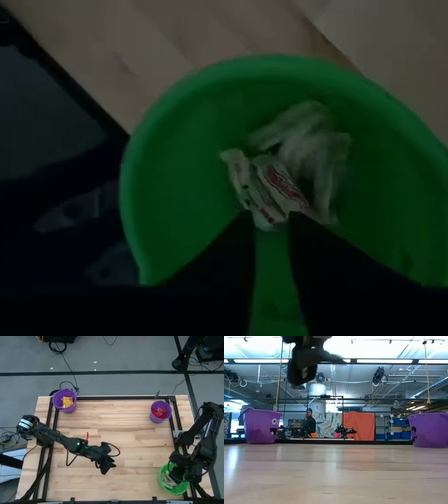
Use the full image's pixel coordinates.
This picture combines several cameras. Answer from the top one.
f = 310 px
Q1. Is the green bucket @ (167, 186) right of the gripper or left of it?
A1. Left

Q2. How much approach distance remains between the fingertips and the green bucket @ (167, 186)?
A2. 6.9 centimetres

